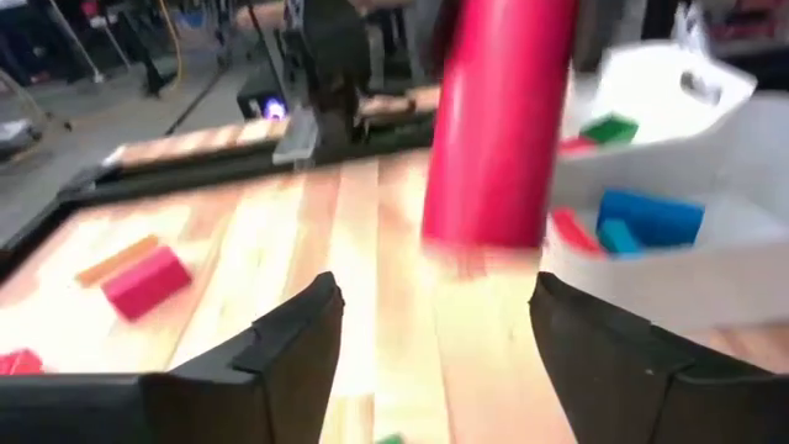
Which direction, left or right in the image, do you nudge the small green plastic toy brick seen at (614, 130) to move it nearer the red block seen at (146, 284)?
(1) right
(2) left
2
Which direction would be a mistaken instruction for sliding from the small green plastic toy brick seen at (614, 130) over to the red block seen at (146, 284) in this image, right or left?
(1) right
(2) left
1
